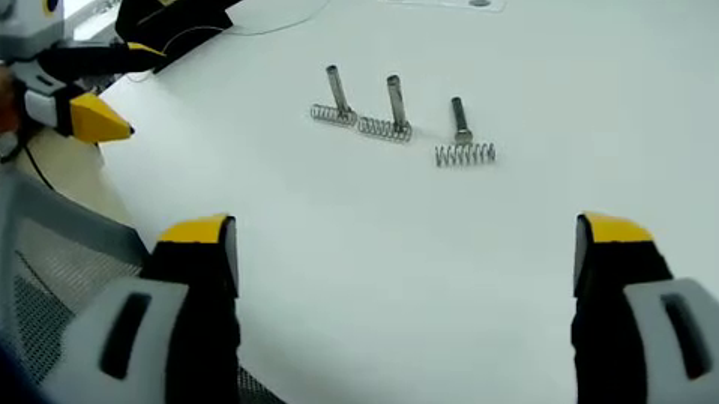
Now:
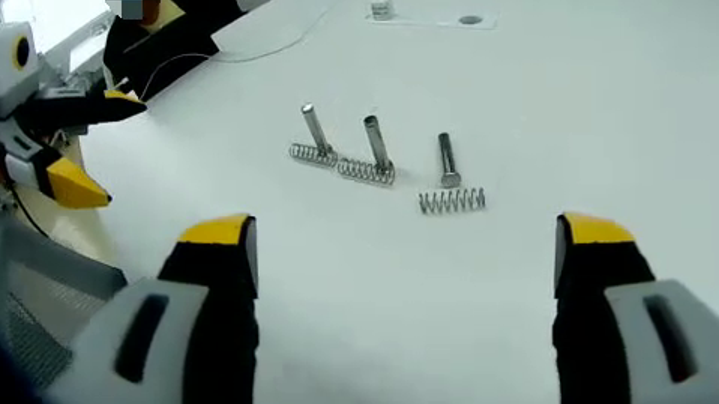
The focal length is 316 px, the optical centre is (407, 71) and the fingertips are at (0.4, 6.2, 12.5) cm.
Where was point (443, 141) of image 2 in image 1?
[455, 104]
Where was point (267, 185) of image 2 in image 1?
[285, 146]
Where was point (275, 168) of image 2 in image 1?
[293, 130]
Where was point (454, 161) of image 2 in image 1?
[466, 121]
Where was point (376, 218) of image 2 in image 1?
[391, 174]
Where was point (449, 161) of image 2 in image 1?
[461, 122]
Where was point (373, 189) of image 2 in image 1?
[389, 146]
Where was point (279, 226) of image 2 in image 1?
[292, 187]
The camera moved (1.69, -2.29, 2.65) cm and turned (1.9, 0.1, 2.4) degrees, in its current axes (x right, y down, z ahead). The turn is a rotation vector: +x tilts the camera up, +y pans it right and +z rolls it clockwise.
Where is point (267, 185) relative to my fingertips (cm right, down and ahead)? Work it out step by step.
In image 1: (285, 146)
Lens distortion: too large to triangulate
Estimated depth ≈ 27.6 cm
Right of the camera ≈ -13.8 cm
Down from the camera ≈ 11.3 cm
Offset = (right, down, depth) − fingertips = (-13.8, 11.3, 27.6) − (0.4, 6.2, 12.5) = (-14.2, 5.1, 15.1) cm
Between the fingers? no
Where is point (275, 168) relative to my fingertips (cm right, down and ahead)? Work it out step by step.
In image 1: (293, 130)
Lens distortion: too large to triangulate
Estimated depth ≈ 29.6 cm
Right of the camera ≈ -13.7 cm
Down from the camera ≈ 10.1 cm
Offset = (right, down, depth) − fingertips = (-13.7, 10.1, 29.6) − (0.4, 6.2, 12.5) = (-14.1, 3.9, 17.1) cm
Between the fingers? no
